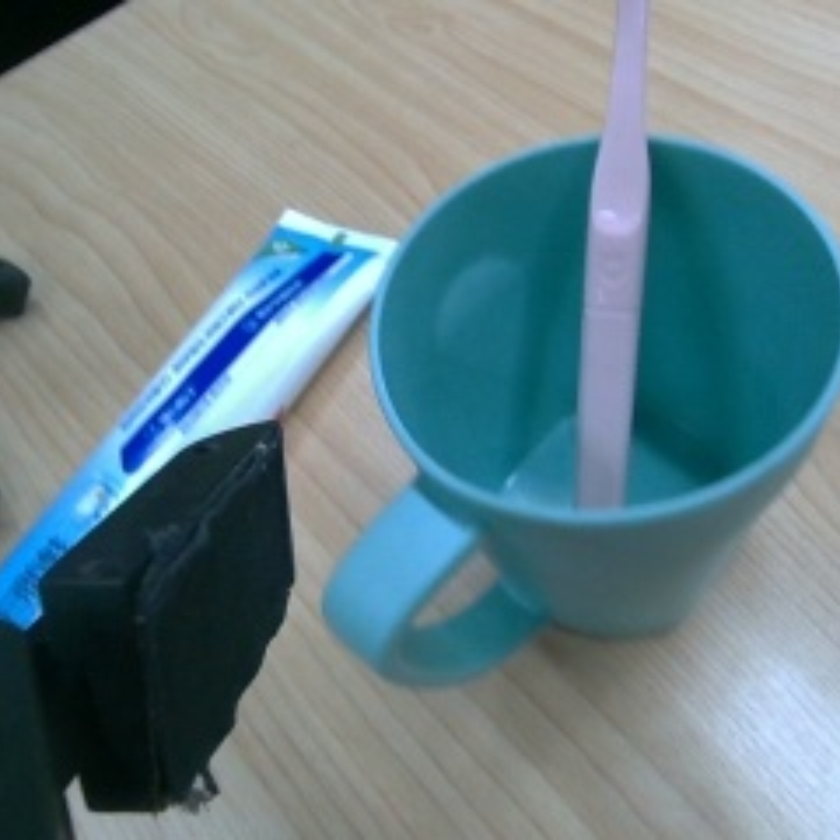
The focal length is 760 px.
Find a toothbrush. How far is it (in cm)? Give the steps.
Location: (614, 264)
Edges: (585, 252), (644, 256)
Apparent size = sqrt((644 - 585)^2 + (256 - 252)^2) = 59 px
Actual size ≈ 1.2 cm
Distance from the camera = focal length * actual size / apparent size = 760 * 1.2 / 59 = 15.5 cm
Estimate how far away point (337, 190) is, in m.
0.310
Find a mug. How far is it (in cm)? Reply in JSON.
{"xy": [740, 348], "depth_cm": 18.3}
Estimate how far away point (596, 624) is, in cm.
19.0
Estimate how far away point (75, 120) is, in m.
0.364
